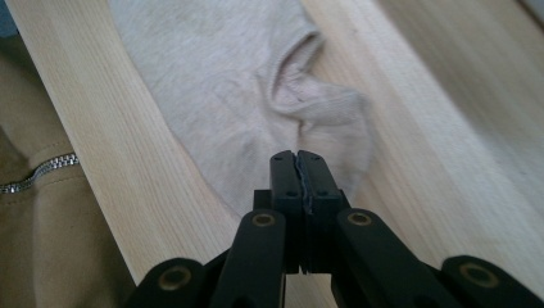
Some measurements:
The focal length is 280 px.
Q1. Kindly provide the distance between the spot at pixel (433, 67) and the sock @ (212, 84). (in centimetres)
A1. 10.5 cm

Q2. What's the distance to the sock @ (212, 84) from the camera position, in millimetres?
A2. 143 mm

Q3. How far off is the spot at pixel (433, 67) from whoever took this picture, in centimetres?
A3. 12.4 cm

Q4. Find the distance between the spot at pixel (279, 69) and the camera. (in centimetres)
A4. 13.7 cm

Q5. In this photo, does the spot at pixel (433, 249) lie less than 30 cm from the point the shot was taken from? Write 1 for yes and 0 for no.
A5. 1

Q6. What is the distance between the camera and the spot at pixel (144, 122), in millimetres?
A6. 150 mm

